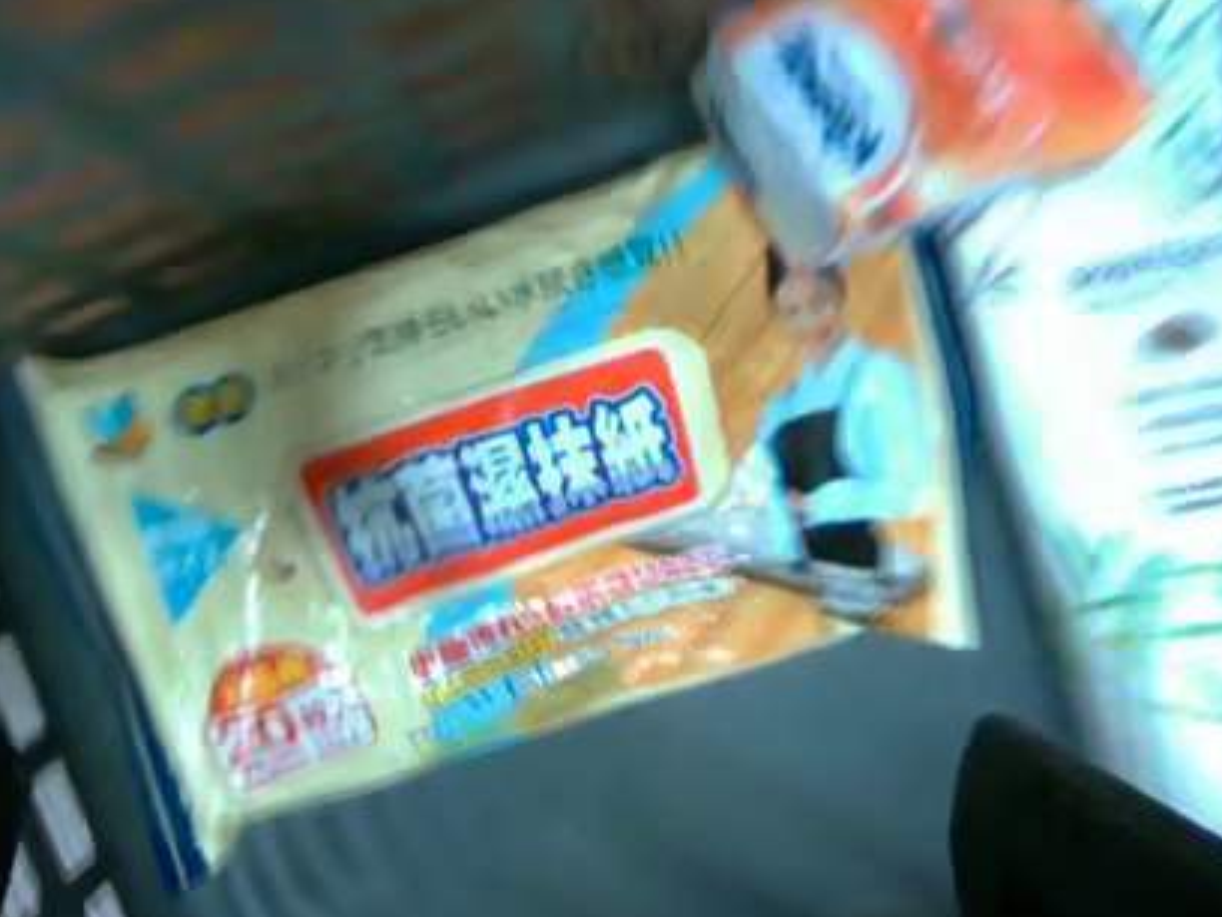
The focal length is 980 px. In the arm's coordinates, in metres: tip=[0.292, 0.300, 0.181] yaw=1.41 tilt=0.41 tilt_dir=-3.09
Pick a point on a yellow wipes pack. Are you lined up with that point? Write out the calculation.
Yellow wipes pack: at (537, 477)
Where the gripper would land: (515, 541)
Gap right in the picture: about 0.005 m
Gap up in the picture: about 0.015 m
Picture right, in the arm's axes = (cos(yaw), sin(yaw)) = (cos(1.41), sin(1.41)) = (0.160, 0.987)
Picture up, in the arm's axes = (-sin(yaw), cos(yaw)) = (-0.987, 0.160)
Move = gap right * picture right + gap up * picture up = 0.005 * (0.160, 0.987) + 0.015 * (-0.987, 0.160) = (-0.014, 0.007) m
New position = tip + move = (0.292, 0.300) + (-0.014, 0.007) = (0.278, 0.307) m
Distance to move = sqrt((-0.014)^2 + 0.007^2) = 0.016 m
Lined up (within 0.02 m)? 0.016 < 0.02, so yes
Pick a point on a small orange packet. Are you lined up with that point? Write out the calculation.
Small orange packet: at (917, 79)
Where the gripper would land: (515, 541)
Gap right in the picture: about 0.079 m
Gap up in the picture: about 0.098 m
Picture right, in the arm's axes = (cos(yaw), sin(yaw)) = (cos(1.41), sin(1.41)) = (0.160, 0.987)
Picture up, in the arm's axes = (-sin(yaw), cos(yaw)) = (-0.987, 0.160)
Move = gap right * picture right + gap up * picture up = 0.079 * (0.160, 0.987) + 0.098 * (-0.987, 0.160) = (-0.084, 0.094) m
New position = tip + move = (0.292, 0.300) + (-0.084, 0.094) = (0.208, 0.394) m
Distance to move = sqrt((-0.084)^2 + 0.094^2) = 0.126 m
Lined up (within 0.02 m)? 0.126 >= 0.02, so no
